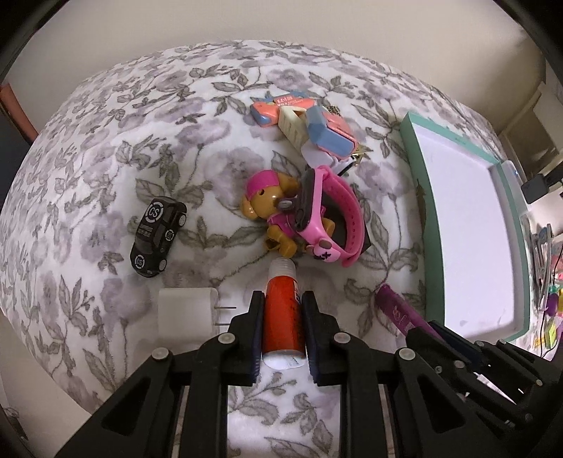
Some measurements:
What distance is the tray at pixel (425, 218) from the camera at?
18.3cm.
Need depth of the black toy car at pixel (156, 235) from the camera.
15.3cm.
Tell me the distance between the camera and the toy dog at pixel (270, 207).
15.6cm.
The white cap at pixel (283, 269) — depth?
13.4cm.
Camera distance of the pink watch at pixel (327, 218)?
14.2cm.
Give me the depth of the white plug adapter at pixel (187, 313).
13.5cm.
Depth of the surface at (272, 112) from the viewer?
20.5cm.
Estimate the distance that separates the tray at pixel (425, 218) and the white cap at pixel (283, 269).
15.9cm.
